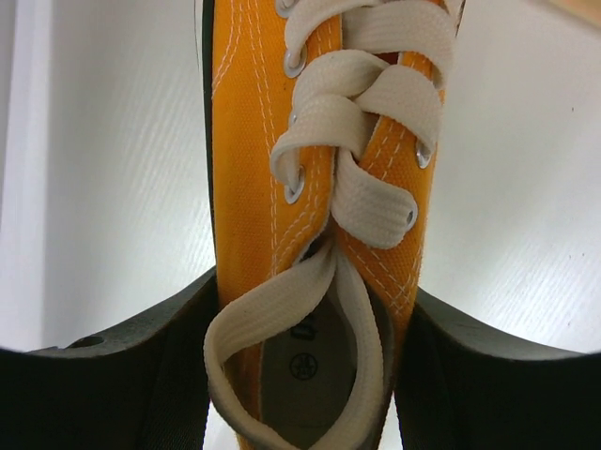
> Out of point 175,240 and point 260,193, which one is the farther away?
Point 175,240.
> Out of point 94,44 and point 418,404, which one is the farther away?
Point 94,44.
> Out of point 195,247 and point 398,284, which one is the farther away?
Point 195,247.
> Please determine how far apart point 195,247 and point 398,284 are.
Somewhere around 0.178 m.
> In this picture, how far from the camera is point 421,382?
Estimated at 0.094 m.
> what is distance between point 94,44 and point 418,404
I get 0.249 m.
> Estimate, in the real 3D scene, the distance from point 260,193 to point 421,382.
About 0.064 m, straight-line.
